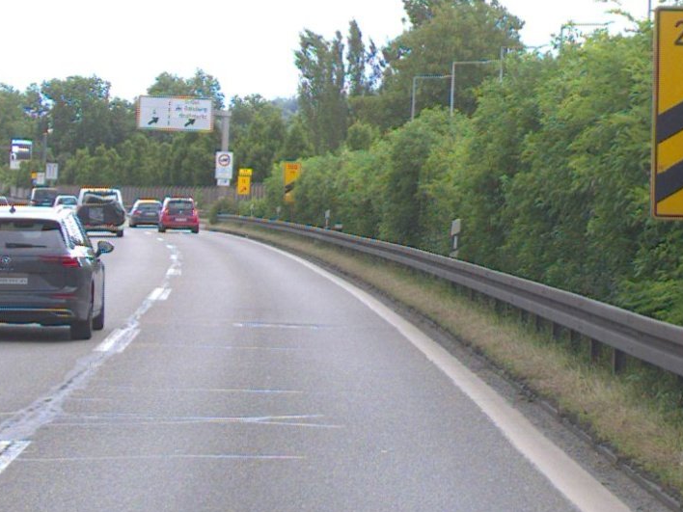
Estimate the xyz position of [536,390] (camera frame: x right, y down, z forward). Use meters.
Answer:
(1.60, 1.09, 27.14)

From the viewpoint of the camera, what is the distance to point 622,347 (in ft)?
90.9

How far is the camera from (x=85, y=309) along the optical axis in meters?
34.3

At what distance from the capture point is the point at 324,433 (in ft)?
72.3

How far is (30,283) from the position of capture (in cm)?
3412

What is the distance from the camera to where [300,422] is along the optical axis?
23.0m

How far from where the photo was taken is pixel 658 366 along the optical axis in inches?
1025

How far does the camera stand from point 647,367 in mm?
25620

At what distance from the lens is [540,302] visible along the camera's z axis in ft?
124

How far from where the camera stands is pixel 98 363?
99.5 ft

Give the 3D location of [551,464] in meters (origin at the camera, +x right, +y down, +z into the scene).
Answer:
(1.26, 1.25, 19.94)
